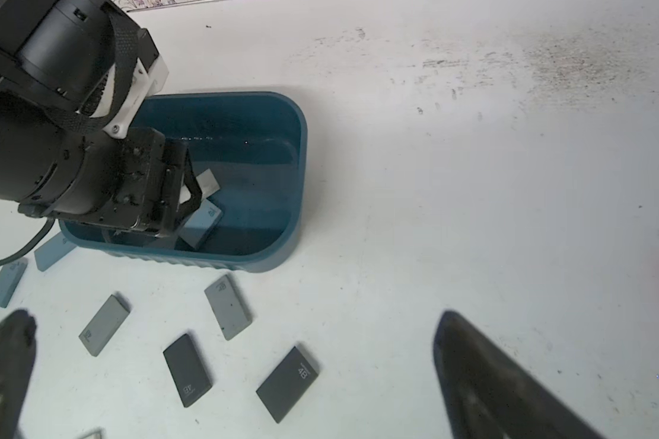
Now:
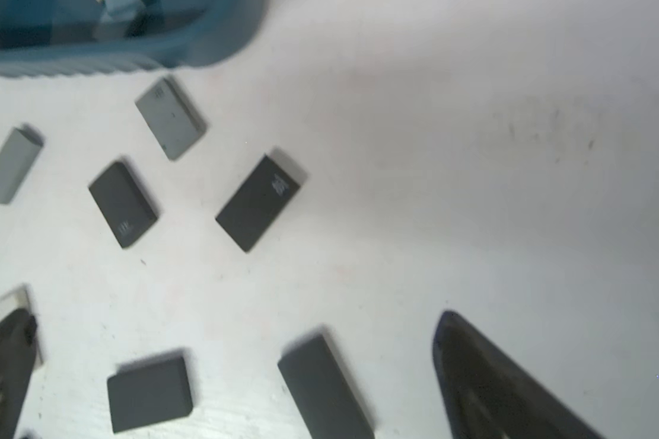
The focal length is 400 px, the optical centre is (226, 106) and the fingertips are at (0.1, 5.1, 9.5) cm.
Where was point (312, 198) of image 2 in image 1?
[326, 385]
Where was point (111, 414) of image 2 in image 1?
out of view
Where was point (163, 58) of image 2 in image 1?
[228, 264]
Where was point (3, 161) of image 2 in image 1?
[99, 320]
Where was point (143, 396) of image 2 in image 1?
out of view
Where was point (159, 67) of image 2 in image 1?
[224, 268]
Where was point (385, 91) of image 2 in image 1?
[378, 311]
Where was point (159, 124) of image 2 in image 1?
[221, 310]
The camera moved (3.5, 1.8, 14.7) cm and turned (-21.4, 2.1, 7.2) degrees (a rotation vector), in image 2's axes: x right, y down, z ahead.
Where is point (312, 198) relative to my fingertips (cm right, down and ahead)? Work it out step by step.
Same point in image 1: (326, 385)
Lens distortion: small
Corrected for the turn = (326, 385) rotated by (21.4, -2.1, -7.2) degrees = (317, 190)
Shift in y = 190 - 198 = -8 px, too small to triangulate
Depth by eye ≈ 21.9 cm
Right of the camera ≈ 4.7 cm
Down from the camera ≈ 4.7 cm
From the fingertips = (right, down, depth) - fingertips = (4.7, 4.7, 21.9) - (0.1, 5.1, 9.5) = (4.6, -0.4, 12.4) cm
Is that point where the fingertips would close? no
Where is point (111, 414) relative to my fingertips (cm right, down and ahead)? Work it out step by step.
Same point in image 1: out of view, so can't triangulate
Depth by eye ≈ 21.5 cm
Right of the camera ≈ -6.2 cm
Down from the camera ≈ 15.5 cm
From the fingertips = (right, down, depth) - fingertips = (-6.2, 15.5, 21.5) - (0.1, 5.1, 9.5) = (-6.3, 10.4, 12.0) cm
Is that point where the fingertips would close? no
